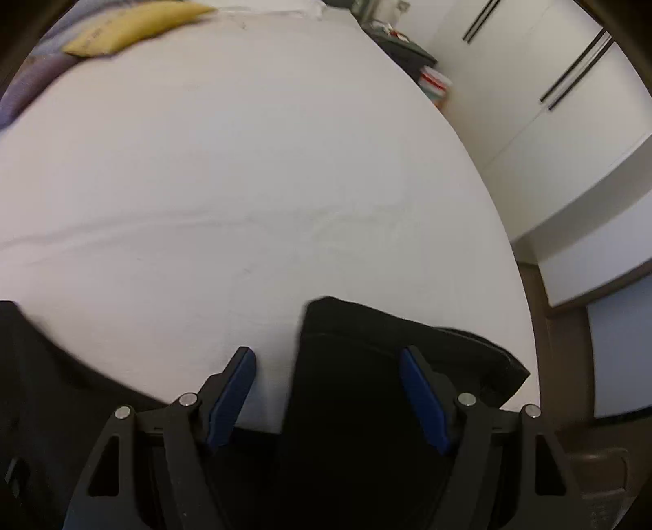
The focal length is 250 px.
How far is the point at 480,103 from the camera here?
1.002 meters

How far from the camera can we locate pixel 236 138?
0.205 m

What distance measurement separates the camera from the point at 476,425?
0.054m

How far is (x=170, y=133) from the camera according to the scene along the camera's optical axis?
18.8 centimetres

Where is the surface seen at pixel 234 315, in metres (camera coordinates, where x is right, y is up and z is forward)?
(-0.055, -0.020, 0.141)

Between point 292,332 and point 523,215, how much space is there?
4.343 ft

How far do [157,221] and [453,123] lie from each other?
1736 millimetres

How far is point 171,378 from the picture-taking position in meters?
0.115

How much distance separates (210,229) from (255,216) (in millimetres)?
35

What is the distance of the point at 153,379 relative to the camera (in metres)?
0.111

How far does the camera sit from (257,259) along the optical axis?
161 mm

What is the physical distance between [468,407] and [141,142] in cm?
31.7

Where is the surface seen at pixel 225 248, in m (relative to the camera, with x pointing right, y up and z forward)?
(-0.068, 0.023, 0.158)

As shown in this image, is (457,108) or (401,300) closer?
(401,300)

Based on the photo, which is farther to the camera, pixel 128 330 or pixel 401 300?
pixel 401 300

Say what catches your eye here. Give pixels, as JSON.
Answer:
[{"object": "dark nightstand", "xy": [401, 47]}, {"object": "pants", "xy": [366, 359]}]

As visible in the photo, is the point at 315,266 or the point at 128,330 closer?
the point at 128,330

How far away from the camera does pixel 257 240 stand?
0.549 ft
